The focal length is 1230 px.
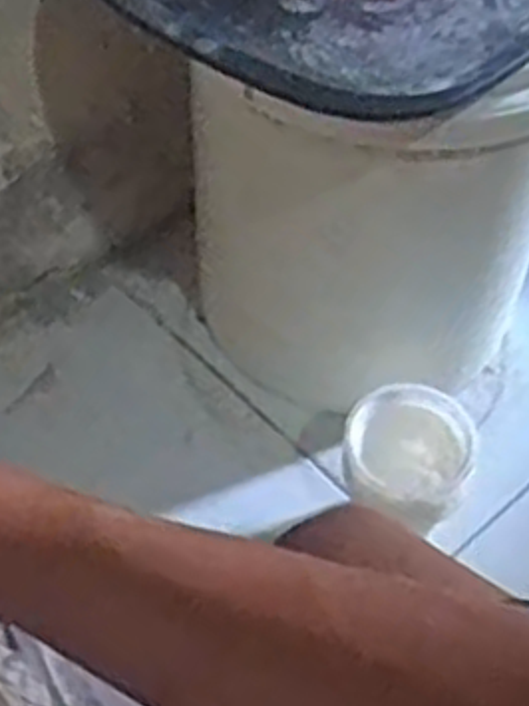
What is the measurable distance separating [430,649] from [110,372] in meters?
0.668

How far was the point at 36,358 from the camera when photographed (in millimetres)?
1000

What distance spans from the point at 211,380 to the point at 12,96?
0.281m

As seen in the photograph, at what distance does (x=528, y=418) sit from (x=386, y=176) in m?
0.296

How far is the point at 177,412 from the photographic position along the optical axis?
987mm

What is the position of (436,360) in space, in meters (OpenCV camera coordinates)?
(0.133, 0.005, 0.961)

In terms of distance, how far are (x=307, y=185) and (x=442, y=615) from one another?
0.496 metres

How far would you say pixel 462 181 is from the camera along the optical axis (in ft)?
2.631

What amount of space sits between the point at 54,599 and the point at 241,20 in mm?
442

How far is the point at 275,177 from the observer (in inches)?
32.74

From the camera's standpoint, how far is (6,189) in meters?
0.901

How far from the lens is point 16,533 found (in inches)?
14.18

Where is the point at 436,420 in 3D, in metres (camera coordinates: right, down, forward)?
(0.121, 0.047, 0.883)

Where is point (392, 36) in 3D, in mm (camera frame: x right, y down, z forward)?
(75, -184, 703)

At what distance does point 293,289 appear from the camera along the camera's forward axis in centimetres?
91.9

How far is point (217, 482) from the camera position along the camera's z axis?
0.965 m

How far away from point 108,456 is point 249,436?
0.112 m

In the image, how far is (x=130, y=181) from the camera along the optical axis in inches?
38.92
